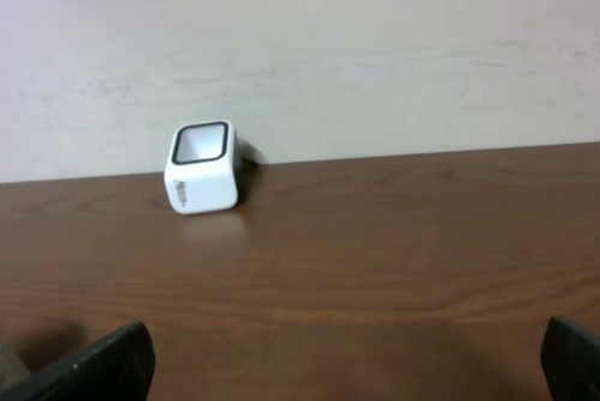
| sideways move to the scanner near (202,168) | left by 174 mm |
| lens-to-scanner near (202,168) distance | 475 mm |
